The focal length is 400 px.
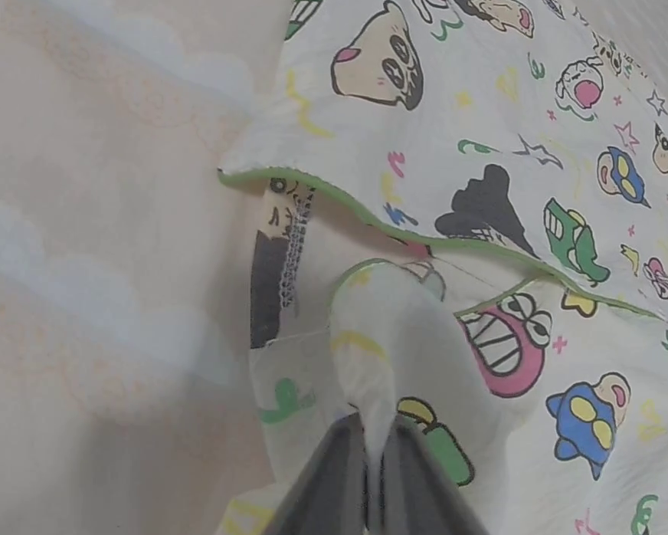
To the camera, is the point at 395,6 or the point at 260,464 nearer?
the point at 260,464

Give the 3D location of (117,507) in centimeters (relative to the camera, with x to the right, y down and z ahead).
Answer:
(-5.4, 6.0, 8.6)

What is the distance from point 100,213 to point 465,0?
0.199 meters

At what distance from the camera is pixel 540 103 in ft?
0.592

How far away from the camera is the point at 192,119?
113mm

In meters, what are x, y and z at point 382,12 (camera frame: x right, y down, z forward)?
(0.017, -0.094, 0.128)

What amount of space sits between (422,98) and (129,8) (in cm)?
10.9

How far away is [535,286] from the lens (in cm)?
14.3

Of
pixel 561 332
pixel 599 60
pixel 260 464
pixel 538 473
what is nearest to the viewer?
pixel 260 464

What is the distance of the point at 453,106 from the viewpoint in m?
0.147

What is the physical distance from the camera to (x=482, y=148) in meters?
0.149

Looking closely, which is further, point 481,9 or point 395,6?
point 481,9

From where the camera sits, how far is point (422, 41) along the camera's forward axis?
140 mm

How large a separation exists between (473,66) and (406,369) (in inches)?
5.29

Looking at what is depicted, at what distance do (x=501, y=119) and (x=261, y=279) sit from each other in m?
0.127

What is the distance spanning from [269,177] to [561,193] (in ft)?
0.451

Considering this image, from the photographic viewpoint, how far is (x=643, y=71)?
259mm

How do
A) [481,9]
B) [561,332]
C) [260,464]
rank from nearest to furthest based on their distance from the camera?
[260,464] < [561,332] < [481,9]

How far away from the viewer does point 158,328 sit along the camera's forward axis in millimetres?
99

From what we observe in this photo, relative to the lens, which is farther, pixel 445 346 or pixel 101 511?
pixel 445 346

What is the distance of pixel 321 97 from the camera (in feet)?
0.382

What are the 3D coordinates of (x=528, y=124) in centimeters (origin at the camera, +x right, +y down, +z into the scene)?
(9.5, -6.9, 17.1)

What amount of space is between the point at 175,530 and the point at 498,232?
0.133 meters
